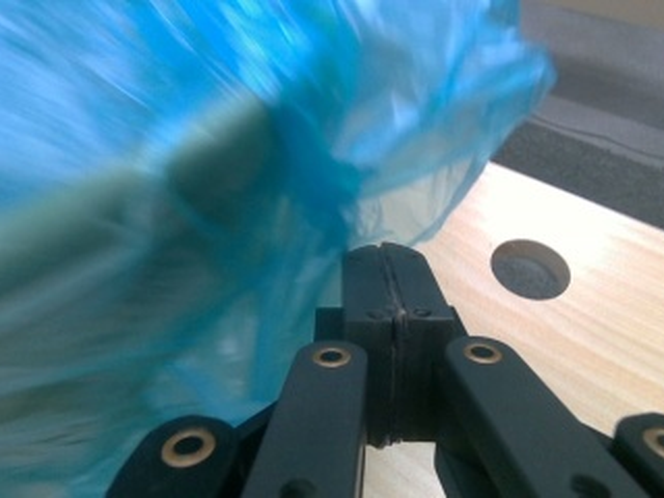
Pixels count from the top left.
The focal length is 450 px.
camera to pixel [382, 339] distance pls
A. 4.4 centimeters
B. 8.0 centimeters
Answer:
B. 8.0 centimeters
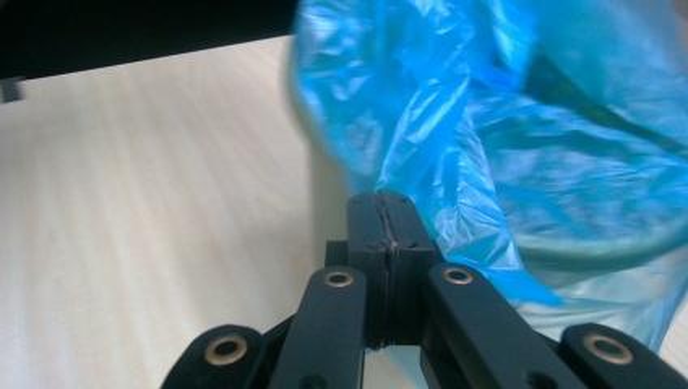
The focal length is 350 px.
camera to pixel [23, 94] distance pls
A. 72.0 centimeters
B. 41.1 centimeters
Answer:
B. 41.1 centimeters
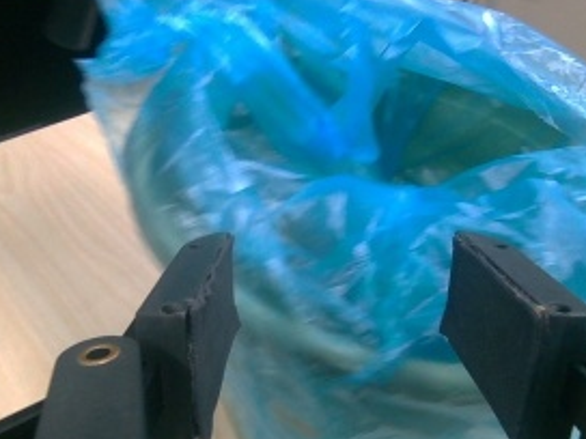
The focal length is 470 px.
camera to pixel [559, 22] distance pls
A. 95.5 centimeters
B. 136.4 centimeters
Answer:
B. 136.4 centimeters
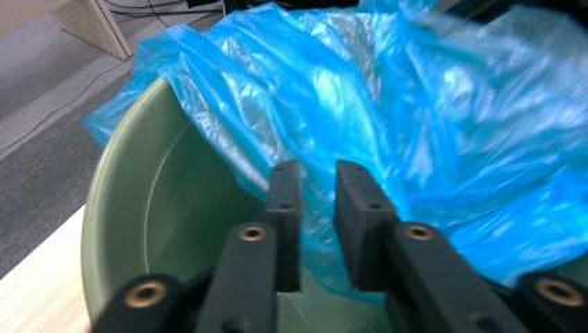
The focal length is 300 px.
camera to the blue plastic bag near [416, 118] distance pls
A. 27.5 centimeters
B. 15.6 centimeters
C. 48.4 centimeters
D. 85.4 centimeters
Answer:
B. 15.6 centimeters
